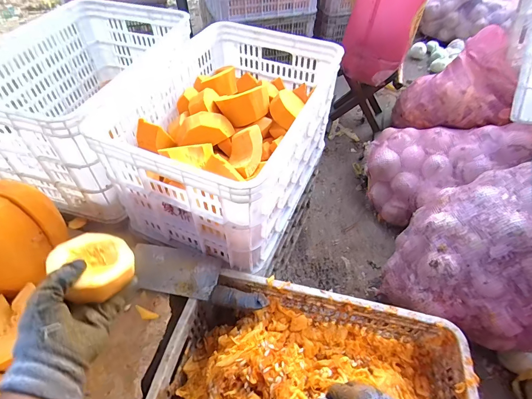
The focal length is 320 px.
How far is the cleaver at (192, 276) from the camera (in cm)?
65.8
